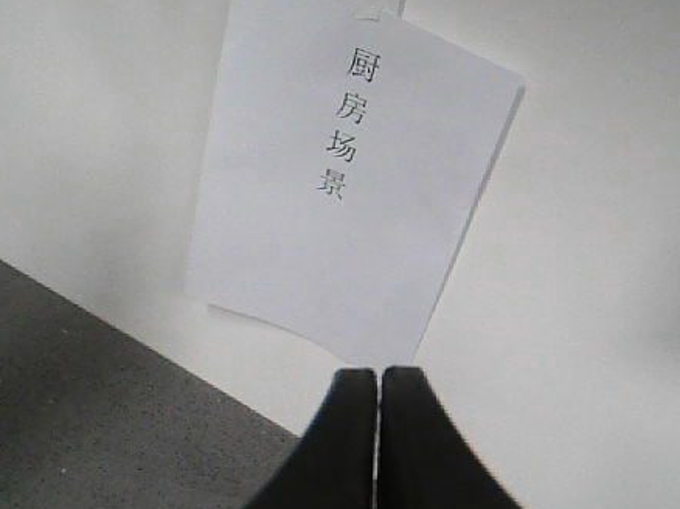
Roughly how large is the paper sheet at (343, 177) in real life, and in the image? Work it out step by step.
True size ≈ 21.4 cm
Endpoints: (211, 124), (464, 227)
Size in pixels = √((464 - 211)² + (227 - 124)²) = 273 px
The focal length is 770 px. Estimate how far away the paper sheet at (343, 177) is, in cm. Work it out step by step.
Distance = focal length · true size / size in pixels = 770 · 21.4 / 273 = 60.4 cm
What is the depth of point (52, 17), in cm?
67.5
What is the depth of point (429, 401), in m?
0.102
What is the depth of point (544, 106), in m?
0.505
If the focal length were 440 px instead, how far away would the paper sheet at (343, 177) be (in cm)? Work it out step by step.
Distance = focal length · true size / size in pixels = 440 · 21.4 / 273 = 34.5 cm
